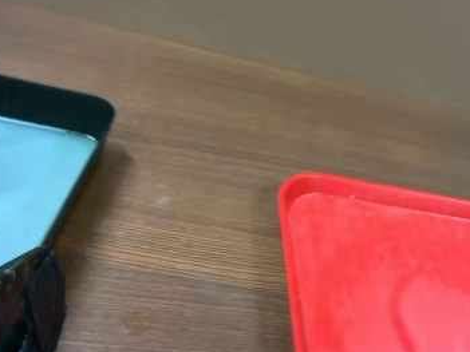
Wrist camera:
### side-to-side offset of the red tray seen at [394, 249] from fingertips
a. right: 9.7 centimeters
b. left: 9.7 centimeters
a.

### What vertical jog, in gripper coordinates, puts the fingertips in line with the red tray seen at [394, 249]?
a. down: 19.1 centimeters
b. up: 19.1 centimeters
a.

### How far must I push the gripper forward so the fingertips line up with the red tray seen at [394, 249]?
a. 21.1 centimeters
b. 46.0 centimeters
a.

